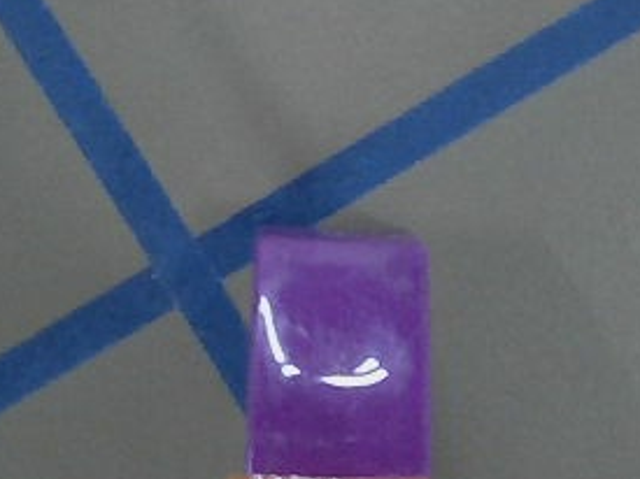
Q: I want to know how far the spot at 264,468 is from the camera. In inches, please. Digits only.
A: 7.3
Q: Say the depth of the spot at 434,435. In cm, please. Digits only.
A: 21.8
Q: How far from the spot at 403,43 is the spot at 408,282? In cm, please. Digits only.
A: 5.0
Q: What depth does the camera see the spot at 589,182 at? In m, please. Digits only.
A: 0.213
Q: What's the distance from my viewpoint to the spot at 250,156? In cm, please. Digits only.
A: 21.1
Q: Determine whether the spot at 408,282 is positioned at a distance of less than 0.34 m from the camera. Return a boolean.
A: true
